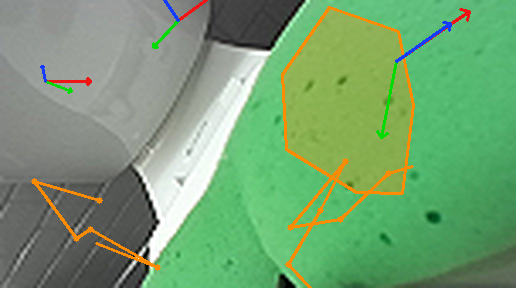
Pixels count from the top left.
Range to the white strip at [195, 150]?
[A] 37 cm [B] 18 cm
[A]

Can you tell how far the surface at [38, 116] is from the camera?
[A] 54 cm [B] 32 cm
[B]

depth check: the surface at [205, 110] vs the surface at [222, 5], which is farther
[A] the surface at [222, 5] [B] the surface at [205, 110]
[A]

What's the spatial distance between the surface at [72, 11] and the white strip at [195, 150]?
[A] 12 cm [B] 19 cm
[B]

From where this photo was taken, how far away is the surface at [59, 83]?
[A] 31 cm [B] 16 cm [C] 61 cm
[A]

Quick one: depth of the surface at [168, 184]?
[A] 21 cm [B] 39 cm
[B]

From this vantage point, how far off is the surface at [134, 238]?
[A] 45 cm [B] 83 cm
[B]

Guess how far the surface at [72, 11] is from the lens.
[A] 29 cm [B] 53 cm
[A]

